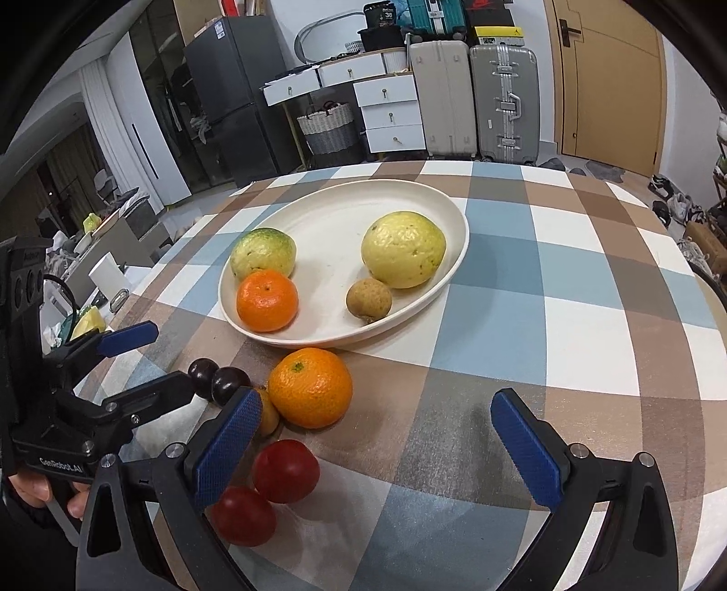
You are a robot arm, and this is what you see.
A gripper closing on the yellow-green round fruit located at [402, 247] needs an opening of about 1.8 inches.
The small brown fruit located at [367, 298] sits 6.0 inches from the camera.
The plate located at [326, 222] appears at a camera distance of 10.1 inches.
